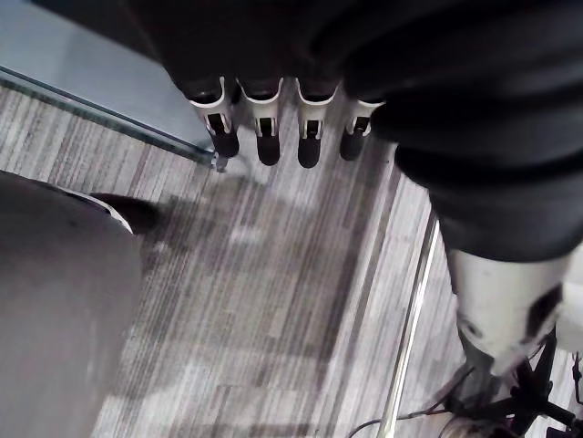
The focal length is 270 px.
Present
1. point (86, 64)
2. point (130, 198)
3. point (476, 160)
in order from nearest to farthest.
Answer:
point (476, 160) < point (86, 64) < point (130, 198)

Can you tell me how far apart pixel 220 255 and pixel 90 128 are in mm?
332

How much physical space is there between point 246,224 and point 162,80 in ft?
1.002

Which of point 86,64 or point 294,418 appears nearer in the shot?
point 86,64

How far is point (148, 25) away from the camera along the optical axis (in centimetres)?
6.6

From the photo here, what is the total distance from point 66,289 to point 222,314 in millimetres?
490

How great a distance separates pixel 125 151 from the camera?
0.527m

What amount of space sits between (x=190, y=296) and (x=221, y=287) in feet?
0.209

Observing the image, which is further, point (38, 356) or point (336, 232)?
point (336, 232)

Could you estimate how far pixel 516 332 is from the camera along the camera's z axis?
107mm

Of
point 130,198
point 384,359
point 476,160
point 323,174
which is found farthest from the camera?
point 384,359

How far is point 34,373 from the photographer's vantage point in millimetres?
124

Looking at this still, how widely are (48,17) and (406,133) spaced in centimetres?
52.2

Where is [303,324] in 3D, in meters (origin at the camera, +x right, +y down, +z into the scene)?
(0.010, 0.239, 0.683)

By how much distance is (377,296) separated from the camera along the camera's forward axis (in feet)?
2.503

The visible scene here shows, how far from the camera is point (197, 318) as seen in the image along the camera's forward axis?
0.590 metres

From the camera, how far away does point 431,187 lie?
3.00 inches

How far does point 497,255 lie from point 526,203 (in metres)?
0.023

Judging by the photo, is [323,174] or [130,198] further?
[323,174]

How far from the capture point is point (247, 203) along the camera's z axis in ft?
2.027

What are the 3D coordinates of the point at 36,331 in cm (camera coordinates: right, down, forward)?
(-12.0, 4.8, 12.6)

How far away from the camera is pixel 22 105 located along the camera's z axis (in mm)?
465

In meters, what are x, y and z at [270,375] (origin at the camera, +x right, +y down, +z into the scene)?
(-0.070, 0.349, 0.656)
